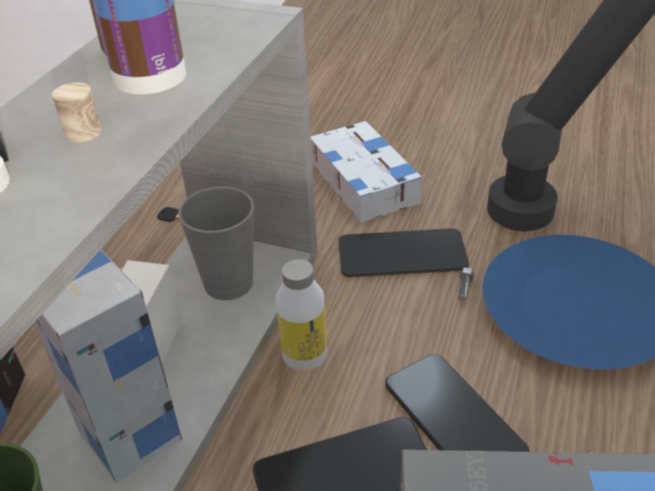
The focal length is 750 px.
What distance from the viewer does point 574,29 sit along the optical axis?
4.524 feet

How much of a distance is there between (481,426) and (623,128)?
60.8 cm

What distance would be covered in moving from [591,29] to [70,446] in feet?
2.183

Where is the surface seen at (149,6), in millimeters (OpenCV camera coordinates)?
(-133, -179, 561)

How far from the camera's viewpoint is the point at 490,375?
2.528 ft

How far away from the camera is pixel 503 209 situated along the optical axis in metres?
0.932

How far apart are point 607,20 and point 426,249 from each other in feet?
1.052

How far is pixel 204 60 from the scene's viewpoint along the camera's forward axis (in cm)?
64.4

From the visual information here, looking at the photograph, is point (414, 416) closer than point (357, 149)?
Yes

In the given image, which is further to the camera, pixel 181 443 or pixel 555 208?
pixel 555 208

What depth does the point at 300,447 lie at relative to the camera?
703mm

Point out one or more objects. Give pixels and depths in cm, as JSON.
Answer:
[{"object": "phone", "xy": [450, 408], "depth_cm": 73.0}, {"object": "box", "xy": [110, 367], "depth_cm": 59.6}, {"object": "bottle", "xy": [301, 317], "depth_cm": 73.3}]

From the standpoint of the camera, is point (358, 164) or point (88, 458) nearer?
point (88, 458)

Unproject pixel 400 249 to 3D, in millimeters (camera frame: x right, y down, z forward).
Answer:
(89, 4, 914)

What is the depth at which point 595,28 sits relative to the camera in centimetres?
77.9

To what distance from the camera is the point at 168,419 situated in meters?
0.675

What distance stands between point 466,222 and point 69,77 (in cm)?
52.6

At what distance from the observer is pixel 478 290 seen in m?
0.866
